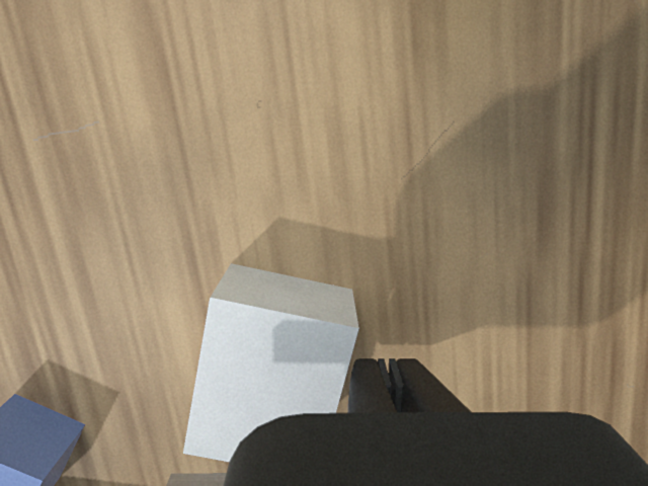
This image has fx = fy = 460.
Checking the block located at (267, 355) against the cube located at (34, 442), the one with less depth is the block.
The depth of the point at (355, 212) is 146 millimetres.
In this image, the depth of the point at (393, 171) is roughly 142 millimetres.
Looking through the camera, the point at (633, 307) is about 155 millimetres away.
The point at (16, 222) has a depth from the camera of 146 millimetres.
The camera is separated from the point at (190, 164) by 142 millimetres.
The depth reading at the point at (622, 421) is 167 millimetres.
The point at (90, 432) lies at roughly 168 millimetres from the camera.
